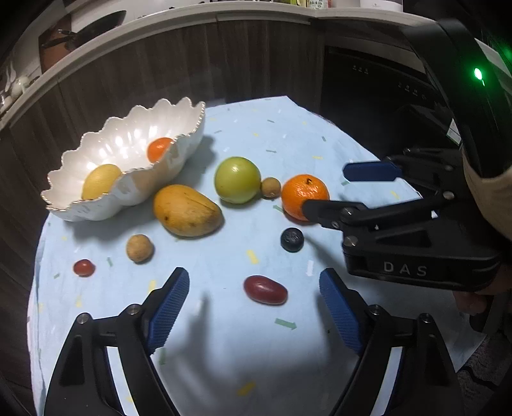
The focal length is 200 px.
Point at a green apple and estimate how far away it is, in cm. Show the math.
Pixel: (237, 179)
Opposite edges: (237, 156), (237, 204)
Size in the image = 204 − 156 = 48 px
True size ≈ 4.8 cm
Distance from the camera = focal length × true size ÷ size in the image = 200 × 4.8 ÷ 48 = 20.0 cm
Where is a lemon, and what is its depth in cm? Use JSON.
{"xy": [101, 181], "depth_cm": 17.0}
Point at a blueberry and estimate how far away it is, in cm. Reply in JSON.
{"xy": [292, 239], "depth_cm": 16.5}
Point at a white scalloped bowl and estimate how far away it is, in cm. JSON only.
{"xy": [106, 208], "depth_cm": 16.1}
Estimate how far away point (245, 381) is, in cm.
10.0
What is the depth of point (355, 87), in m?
0.50
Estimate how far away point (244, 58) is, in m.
0.52
